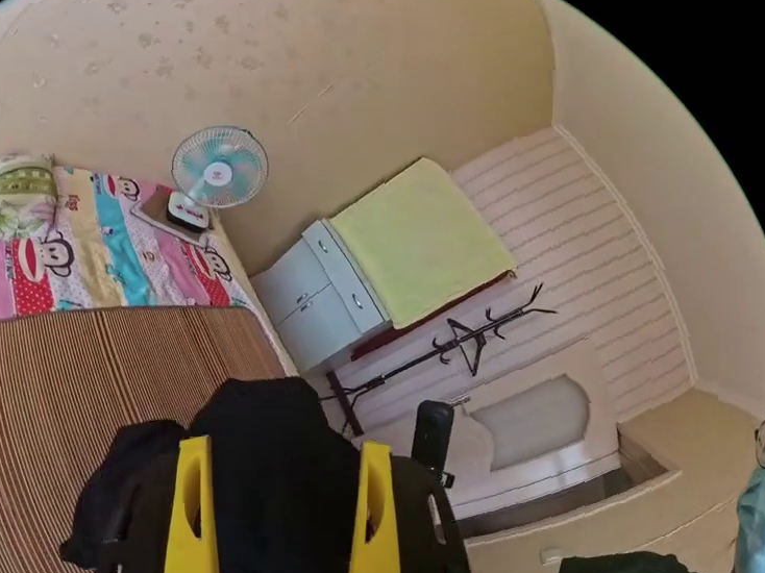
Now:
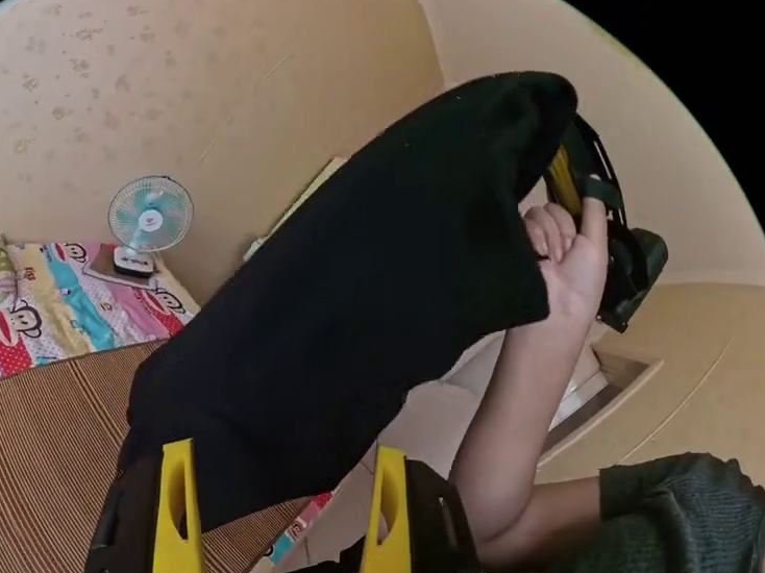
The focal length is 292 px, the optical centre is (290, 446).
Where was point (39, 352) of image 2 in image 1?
[63, 295]
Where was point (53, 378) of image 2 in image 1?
[73, 328]
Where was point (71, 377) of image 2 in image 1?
[93, 331]
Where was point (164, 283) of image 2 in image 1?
[215, 243]
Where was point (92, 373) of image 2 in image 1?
[117, 330]
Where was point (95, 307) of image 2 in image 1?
[136, 254]
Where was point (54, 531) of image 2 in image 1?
[45, 507]
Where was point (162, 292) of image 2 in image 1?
[211, 252]
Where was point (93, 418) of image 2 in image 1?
[109, 383]
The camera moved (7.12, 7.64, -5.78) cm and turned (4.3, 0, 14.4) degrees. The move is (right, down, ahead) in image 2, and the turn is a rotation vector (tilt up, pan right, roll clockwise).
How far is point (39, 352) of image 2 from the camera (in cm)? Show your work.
In image 1: (63, 295)
Lens distortion: too large to triangulate
Estimated depth ≈ 59.9 cm
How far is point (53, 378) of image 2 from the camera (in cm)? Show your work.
In image 1: (73, 328)
Lens distortion: too large to triangulate
Estimated depth ≈ 59.6 cm
